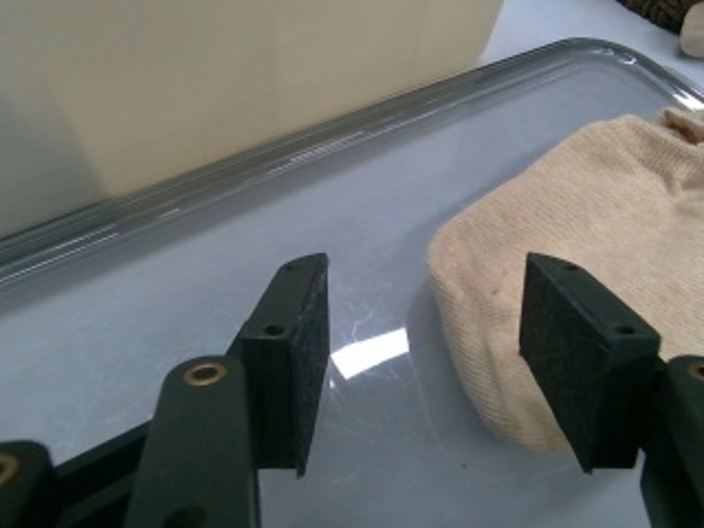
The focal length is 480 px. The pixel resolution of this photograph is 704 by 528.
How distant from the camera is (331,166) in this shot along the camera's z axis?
16.7cm

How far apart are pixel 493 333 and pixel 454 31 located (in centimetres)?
12.1

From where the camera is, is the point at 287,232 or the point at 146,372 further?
the point at 287,232

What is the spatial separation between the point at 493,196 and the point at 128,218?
0.362 feet

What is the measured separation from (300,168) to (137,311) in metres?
0.069

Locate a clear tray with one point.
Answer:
[240, 166]

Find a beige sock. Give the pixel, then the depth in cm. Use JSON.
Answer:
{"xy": [656, 240], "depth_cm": 13.4}

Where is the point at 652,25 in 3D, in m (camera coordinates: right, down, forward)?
(0.155, -0.123, 0.237)

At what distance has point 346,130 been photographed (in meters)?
0.174

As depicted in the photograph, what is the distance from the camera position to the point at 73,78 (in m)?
0.114

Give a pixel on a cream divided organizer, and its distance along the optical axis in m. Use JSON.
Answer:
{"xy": [183, 75], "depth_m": 0.129}

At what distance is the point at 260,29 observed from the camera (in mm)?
131

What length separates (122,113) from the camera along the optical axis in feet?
0.419

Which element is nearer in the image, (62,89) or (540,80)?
(62,89)

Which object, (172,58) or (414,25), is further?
(414,25)

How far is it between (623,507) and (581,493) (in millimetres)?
10

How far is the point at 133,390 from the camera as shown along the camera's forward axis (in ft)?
0.398

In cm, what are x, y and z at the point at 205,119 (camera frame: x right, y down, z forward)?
(-4.3, -4.3, 14.4)

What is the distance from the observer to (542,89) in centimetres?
19.9

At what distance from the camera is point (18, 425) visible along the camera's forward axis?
0.116m
